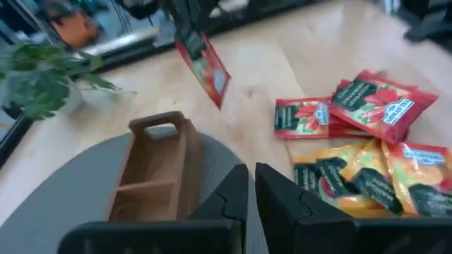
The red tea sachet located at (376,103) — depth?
Along the camera's viewing axis, the red tea sachet located at (376,103) is 9.2 inches out.
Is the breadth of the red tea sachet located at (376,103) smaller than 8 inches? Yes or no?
Yes
